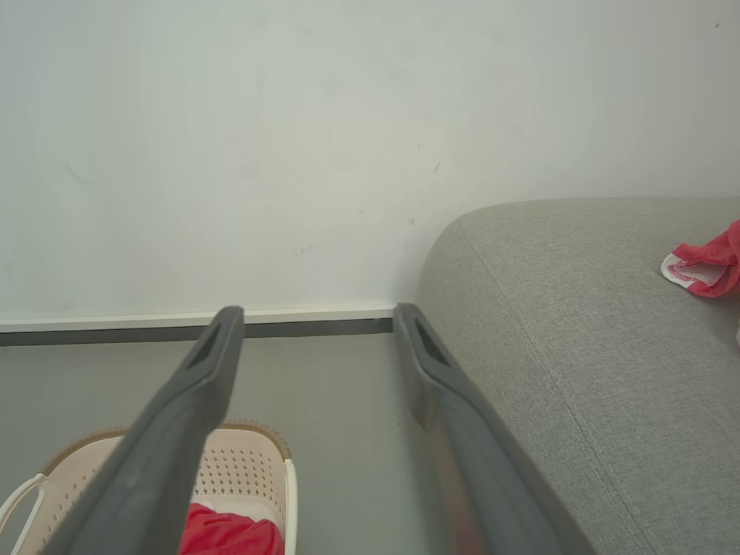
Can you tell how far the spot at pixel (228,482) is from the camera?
0.479 metres
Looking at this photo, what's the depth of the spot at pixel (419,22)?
0.490 metres
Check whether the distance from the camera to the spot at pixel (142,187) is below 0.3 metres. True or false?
False
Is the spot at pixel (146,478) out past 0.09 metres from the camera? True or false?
False
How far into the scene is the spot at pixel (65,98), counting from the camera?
0.485 metres
